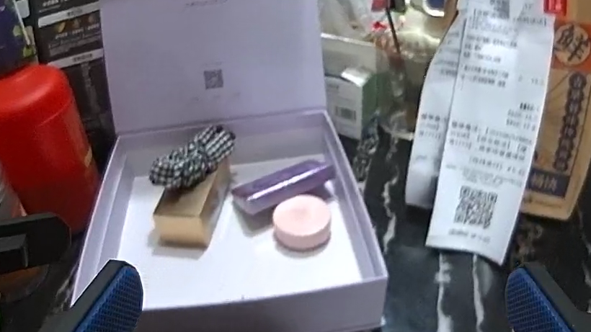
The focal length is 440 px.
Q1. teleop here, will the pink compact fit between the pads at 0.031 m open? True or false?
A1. False.

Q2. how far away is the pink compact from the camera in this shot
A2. Roughly 0.375 m.

